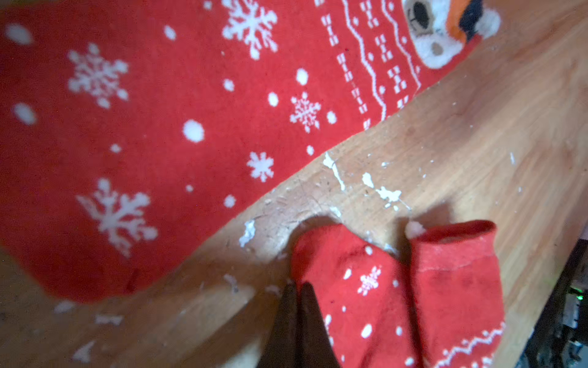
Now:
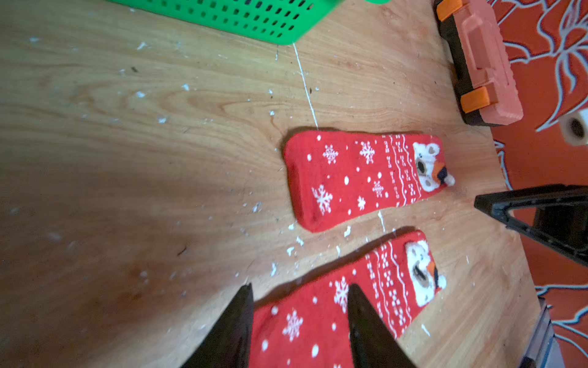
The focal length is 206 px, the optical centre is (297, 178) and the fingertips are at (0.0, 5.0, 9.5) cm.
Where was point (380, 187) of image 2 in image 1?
[312, 107]
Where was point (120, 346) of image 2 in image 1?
out of view
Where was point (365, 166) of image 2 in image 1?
[250, 66]
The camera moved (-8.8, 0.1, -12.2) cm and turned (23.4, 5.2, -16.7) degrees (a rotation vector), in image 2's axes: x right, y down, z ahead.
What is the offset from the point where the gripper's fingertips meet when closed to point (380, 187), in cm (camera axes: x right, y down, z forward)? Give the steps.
In image 1: (312, 107)
Lens distortion: small
With the camera's turn undone = (312, 107) rotated by (-23.4, -5.2, 16.7) degrees = (300, 197)
Disparity in x = 300 - 380 = -80 px
Pixels from centre = 300 - 297 = 3 px
Depth = (focal length × move right - pixels from centre × move ahead) / disparity = (206 × (-8.8) - 3 × (-12.2)) / (-80) = (-1812.8 - (-36.6)) / (-80) = -1776.2 / (-80) = 22.2 cm
Right of the camera = (x - centre x) × depth / focal length = (380 - 297) × 22.2 / 206 = 8.9 cm
Down from the camera = (y - centre y) × depth / focal length = (187 - 178) × 22.2 / 206 = 1.0 cm
Offset = (right, down, depth) - fingertips = (8.9, 1.0, 22.2) - (0.0, 5.0, 9.5) = (8.9, -4.0, 12.7) cm
Would the fingertips close on that exact spot? no
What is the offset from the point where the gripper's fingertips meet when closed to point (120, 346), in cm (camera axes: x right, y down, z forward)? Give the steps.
In image 1: out of view, so can't triangulate
Estimated depth ≈ 10.1 cm
Right of the camera ≈ -8.7 cm
Down from the camera ≈ 7.7 cm
Offset = (right, down, depth) - fingertips = (-8.7, 7.7, 10.1) - (0.0, 5.0, 9.5) = (-8.7, 2.7, 0.6) cm
Would the fingertips close on that exact spot? no
